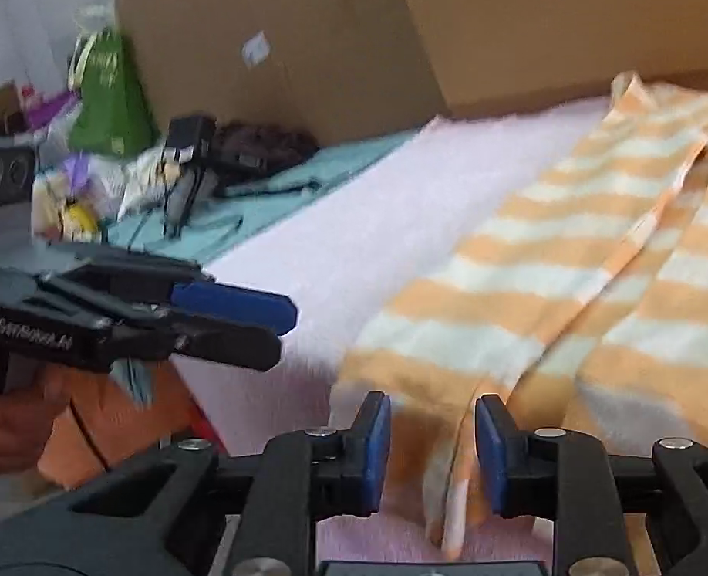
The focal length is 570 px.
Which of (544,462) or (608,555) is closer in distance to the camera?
(608,555)

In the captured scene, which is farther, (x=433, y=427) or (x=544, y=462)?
(x=433, y=427)

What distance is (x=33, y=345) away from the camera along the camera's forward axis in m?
0.196

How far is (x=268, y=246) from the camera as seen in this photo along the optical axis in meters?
0.526

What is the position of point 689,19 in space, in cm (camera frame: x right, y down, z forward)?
(29.8, -24.6, 41.7)

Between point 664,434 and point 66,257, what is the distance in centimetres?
26.6

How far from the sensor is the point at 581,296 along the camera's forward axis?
0.754ft

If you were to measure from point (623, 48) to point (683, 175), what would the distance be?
0.275 m

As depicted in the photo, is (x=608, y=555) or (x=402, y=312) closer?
(x=608, y=555)

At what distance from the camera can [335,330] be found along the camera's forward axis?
31.9 centimetres

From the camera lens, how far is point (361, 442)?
0.107m

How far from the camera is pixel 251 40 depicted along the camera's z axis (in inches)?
36.33

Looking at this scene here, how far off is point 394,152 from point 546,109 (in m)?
0.187

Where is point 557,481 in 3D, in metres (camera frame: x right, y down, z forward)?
(0.030, 0.030, 0.080)

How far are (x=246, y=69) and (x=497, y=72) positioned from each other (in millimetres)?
542

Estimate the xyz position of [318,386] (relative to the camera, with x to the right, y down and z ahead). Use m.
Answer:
(-0.019, 0.051, 0.296)

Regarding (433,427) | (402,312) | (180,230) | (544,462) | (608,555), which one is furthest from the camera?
(180,230)

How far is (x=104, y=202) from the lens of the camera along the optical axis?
1451 mm

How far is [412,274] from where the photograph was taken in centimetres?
34.4

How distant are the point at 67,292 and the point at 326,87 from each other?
2.347 feet

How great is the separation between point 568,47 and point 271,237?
1.165 ft

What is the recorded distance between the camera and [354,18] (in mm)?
742

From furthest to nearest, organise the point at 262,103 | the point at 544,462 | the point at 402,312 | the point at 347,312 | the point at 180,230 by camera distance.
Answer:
the point at 262,103 → the point at 180,230 → the point at 347,312 → the point at 402,312 → the point at 544,462
